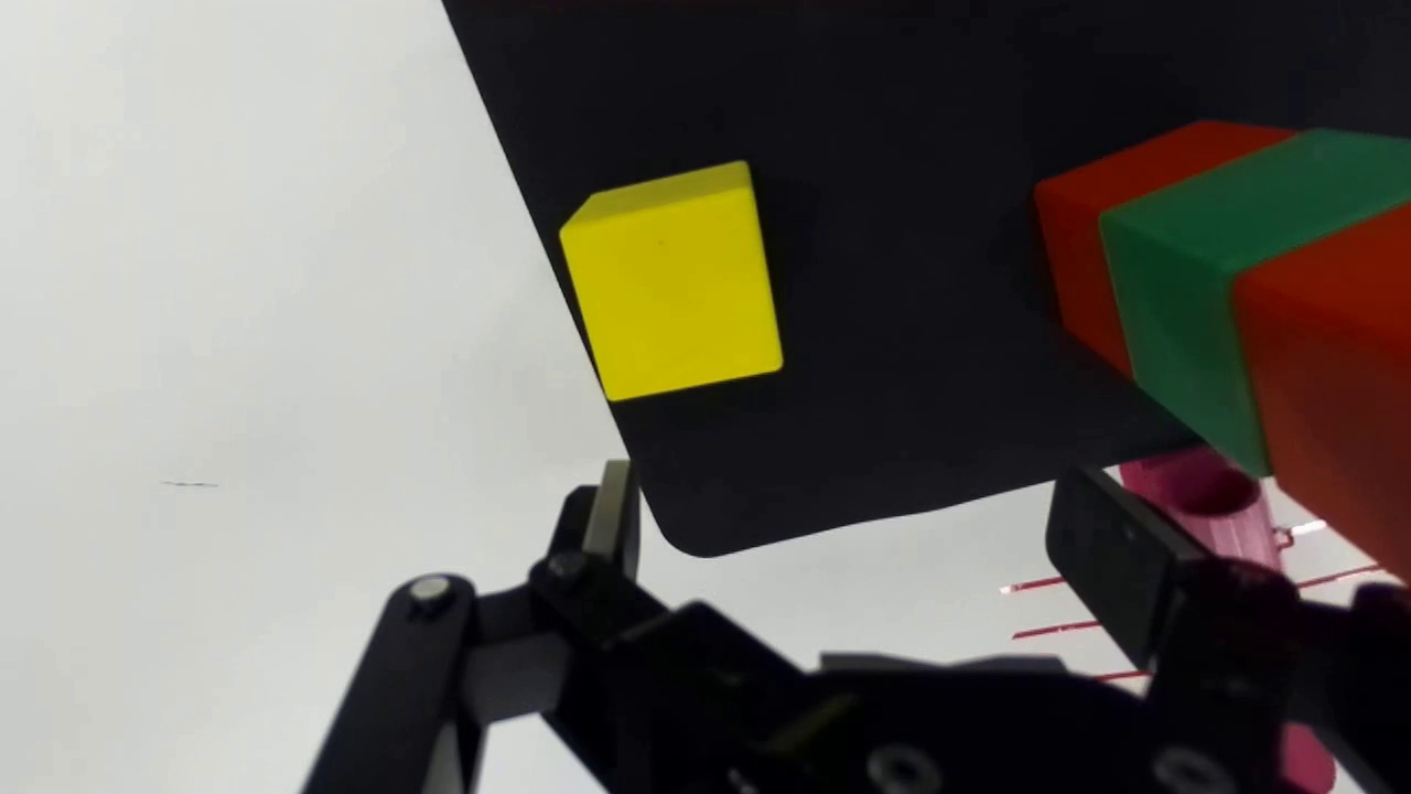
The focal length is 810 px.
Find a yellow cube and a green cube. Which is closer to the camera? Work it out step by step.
Yellow cube: at (664, 246), depth ≈ 20.2 cm
Green cube: at (1187, 235), depth ≈ 16.3 cm
Comparison: 16.3 < 20.2
Closer: green cube
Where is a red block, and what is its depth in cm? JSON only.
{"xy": [1163, 161], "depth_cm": 21.2}
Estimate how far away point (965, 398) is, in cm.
27.4
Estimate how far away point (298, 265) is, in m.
0.264
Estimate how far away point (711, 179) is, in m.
0.221
